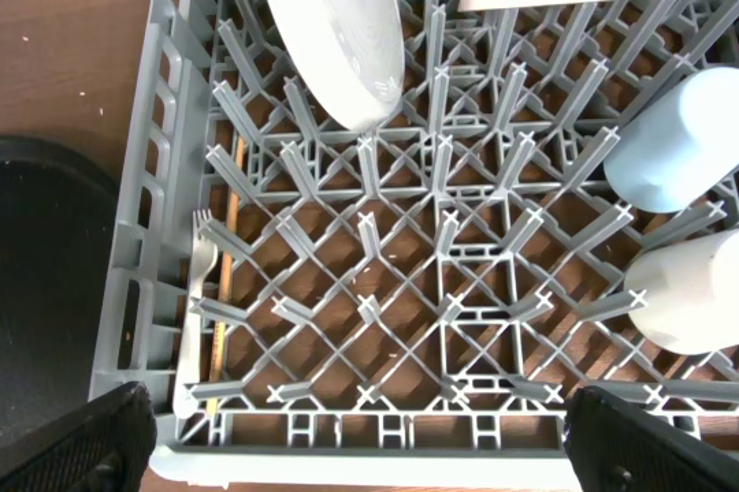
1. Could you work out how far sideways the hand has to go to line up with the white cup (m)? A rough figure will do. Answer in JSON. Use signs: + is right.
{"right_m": 0.20}
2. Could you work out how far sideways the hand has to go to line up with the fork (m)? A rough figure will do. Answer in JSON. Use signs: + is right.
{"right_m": -0.13}
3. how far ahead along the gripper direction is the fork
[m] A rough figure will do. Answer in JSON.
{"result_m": 0.21}
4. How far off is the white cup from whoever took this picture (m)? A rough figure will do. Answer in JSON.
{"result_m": 0.24}
